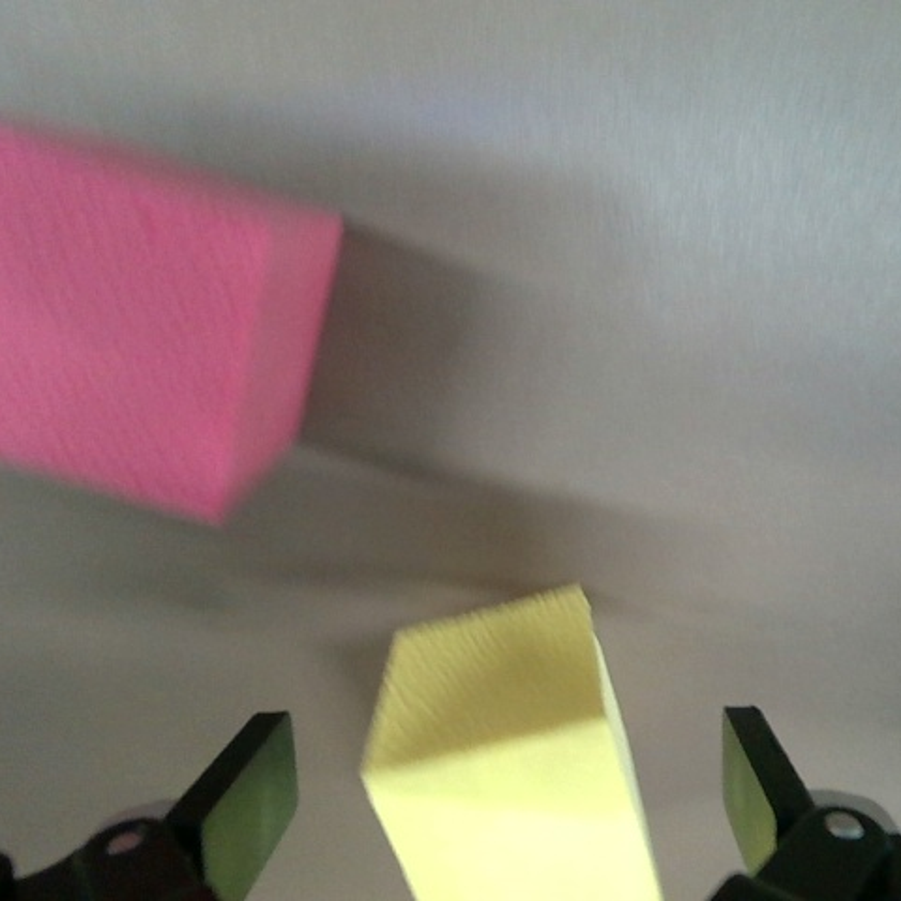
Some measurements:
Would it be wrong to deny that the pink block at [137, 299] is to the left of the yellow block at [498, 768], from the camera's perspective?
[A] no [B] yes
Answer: [B] yes
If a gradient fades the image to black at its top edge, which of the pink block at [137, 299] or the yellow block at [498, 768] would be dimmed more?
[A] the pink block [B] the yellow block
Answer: [A] the pink block
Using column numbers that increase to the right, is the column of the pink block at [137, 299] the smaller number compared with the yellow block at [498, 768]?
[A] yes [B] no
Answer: [A] yes
